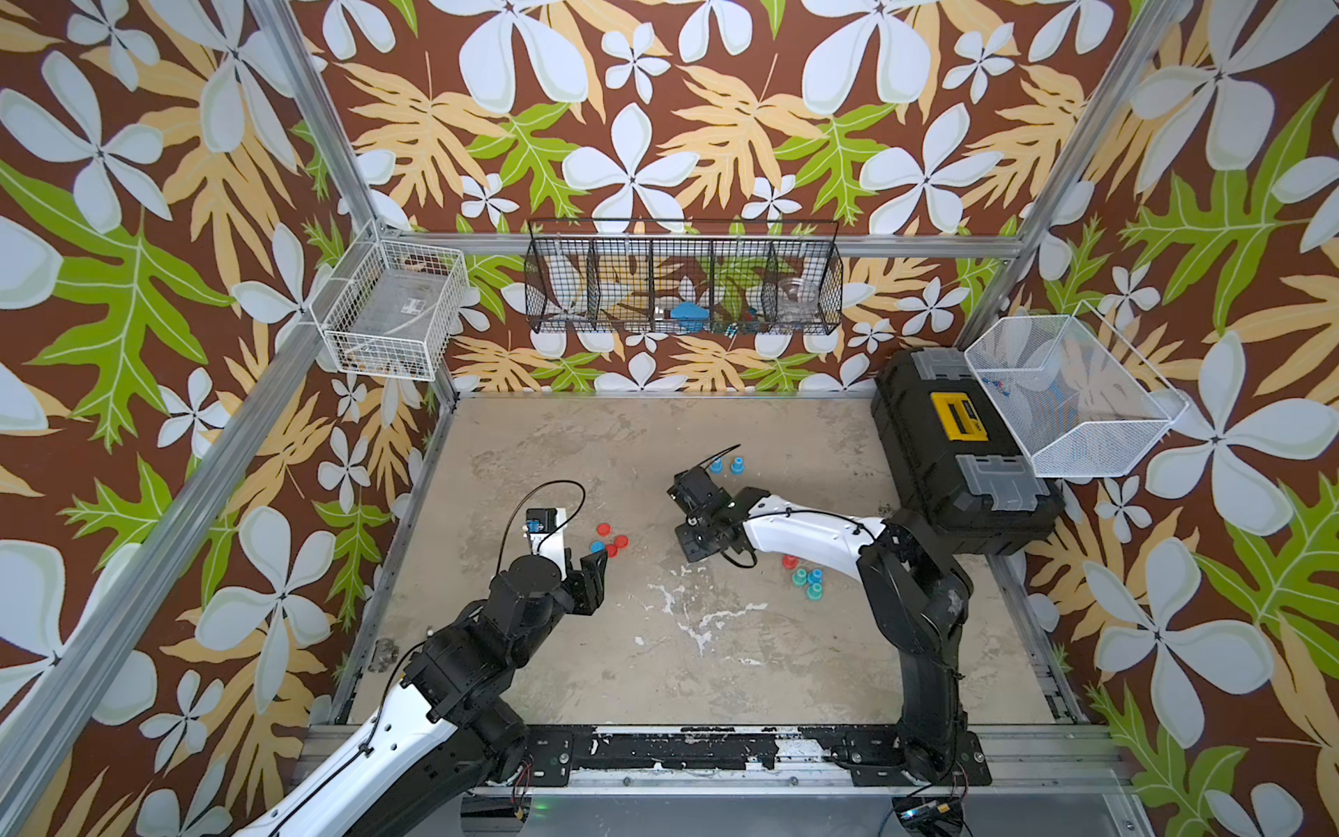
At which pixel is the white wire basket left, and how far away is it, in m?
(390, 309), 0.870 m
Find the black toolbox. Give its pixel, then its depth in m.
(961, 478), 0.862 m
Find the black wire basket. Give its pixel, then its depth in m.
(654, 276), 0.990 m
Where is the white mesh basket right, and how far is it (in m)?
(1079, 406), 0.831 m
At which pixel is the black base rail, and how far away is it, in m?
(858, 757), 0.755 m
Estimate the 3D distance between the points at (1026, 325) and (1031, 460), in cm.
37.4
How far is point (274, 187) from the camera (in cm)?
71.4
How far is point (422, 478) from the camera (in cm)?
114.1
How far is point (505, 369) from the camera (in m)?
1.213
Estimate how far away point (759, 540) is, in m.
0.662
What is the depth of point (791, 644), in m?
0.869
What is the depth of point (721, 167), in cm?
86.0
